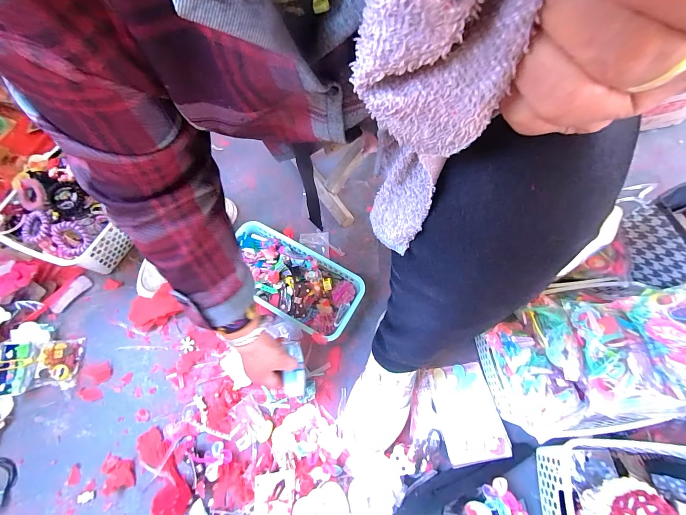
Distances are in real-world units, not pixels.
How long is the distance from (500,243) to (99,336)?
676 millimetres

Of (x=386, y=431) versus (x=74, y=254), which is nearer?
(x=386, y=431)

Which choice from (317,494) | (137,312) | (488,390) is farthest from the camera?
(137,312)

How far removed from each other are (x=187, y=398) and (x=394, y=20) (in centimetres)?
59.4

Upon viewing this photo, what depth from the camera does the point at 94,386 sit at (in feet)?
1.735

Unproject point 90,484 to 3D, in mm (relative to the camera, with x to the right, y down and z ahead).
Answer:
(-374, 336, 472)

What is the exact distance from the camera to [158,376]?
0.542m

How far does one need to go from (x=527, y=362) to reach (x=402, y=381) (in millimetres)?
171

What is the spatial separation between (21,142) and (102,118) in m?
0.824

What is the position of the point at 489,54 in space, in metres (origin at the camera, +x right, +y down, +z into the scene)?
(0.044, -0.061, 0.095)

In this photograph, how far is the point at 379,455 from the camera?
46.5cm

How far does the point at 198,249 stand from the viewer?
33.0cm

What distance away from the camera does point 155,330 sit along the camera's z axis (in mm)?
574

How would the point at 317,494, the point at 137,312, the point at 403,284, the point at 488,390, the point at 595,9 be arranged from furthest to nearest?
the point at 137,312 > the point at 488,390 > the point at 317,494 > the point at 403,284 > the point at 595,9

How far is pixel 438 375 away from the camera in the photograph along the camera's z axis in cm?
54.2

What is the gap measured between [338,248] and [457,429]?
0.371m

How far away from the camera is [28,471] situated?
480 millimetres

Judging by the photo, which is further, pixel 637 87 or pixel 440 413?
pixel 440 413

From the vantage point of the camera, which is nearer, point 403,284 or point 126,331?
point 403,284

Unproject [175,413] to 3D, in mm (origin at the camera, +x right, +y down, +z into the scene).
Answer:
(-270, 252, 514)

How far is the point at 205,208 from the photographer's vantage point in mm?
327

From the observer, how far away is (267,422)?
1.648ft

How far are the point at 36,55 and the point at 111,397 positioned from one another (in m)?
0.549
